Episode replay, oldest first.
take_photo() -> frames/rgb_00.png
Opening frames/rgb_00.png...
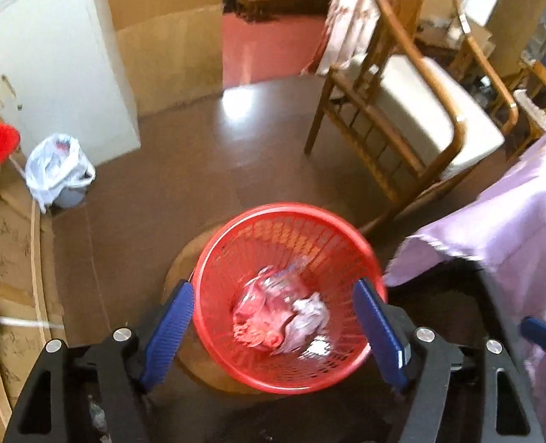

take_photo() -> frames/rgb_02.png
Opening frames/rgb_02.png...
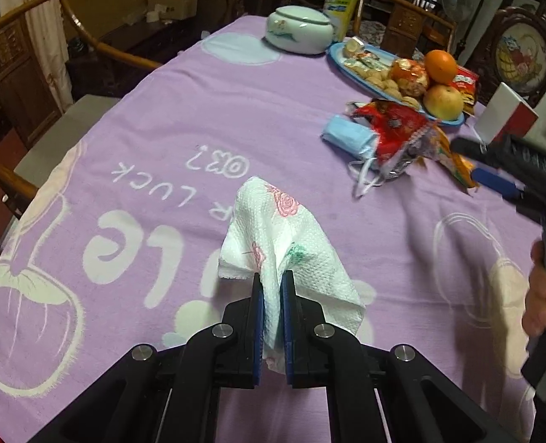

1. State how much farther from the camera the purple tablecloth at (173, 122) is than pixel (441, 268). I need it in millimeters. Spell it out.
forty-two millimetres
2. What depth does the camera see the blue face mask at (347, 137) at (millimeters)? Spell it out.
two hundred fifty-eight millimetres
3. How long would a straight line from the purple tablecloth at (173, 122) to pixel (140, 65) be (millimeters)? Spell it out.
five hundred ninety-three millimetres
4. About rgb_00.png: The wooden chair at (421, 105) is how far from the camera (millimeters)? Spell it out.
five hundred sixty-four millimetres
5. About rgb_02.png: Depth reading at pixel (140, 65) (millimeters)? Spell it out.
six hundred fifteen millimetres
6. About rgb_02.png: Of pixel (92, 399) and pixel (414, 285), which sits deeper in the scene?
pixel (414, 285)
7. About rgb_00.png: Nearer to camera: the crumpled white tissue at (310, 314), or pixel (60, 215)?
the crumpled white tissue at (310, 314)
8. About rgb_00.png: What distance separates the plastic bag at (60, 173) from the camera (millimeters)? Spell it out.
six hundred seventy-five millimetres
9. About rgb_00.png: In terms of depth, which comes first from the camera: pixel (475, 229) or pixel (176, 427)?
pixel (475, 229)
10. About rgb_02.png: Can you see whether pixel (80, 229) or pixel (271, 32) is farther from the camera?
pixel (271, 32)
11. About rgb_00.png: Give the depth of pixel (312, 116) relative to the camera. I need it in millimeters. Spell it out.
one thousand two hundred twenty-seven millimetres
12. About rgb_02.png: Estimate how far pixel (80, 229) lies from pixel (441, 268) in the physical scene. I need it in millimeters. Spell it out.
three hundred thirty-eight millimetres
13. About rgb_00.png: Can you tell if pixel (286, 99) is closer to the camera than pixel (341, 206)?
no
